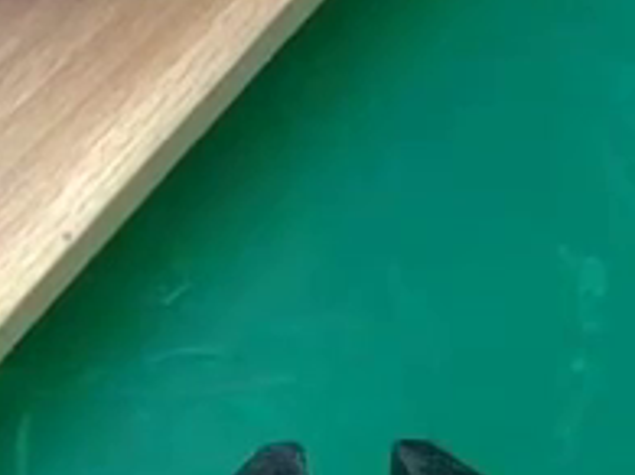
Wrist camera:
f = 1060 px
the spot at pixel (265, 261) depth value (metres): 0.215
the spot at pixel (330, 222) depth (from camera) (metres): 0.216
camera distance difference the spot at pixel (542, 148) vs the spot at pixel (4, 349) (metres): 0.035
